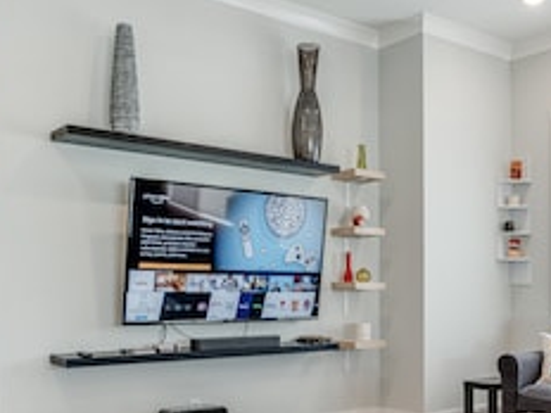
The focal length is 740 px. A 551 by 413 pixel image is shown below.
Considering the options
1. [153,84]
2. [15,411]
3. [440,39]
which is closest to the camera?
[15,411]

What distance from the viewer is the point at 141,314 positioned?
428cm

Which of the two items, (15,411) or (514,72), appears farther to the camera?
(514,72)

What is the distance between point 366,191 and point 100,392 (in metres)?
2.44

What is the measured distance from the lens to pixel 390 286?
5.38m

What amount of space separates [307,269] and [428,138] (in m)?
1.28

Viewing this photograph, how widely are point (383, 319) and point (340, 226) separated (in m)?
0.78

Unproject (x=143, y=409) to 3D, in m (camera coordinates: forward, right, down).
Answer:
(4.30, -0.78, 1.21)

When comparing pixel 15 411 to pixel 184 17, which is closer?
pixel 15 411

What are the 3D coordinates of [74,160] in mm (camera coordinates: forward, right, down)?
(4237, -1107, -237)

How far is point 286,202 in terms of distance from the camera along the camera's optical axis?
16.1 feet

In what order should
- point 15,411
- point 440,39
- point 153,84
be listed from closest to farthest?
point 15,411 → point 153,84 → point 440,39

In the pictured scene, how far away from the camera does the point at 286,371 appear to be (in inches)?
194

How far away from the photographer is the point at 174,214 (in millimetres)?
4376

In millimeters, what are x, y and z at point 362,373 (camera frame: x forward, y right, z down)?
(5307, 646, 1247)

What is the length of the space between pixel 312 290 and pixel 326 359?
1.72ft

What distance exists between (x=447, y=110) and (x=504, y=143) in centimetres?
72

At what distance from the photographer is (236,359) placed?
470 centimetres

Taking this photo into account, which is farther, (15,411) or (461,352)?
(461,352)

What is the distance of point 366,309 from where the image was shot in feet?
17.7

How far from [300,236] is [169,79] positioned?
4.26ft

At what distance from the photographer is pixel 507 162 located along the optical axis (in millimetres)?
5806

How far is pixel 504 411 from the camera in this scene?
4.50 m
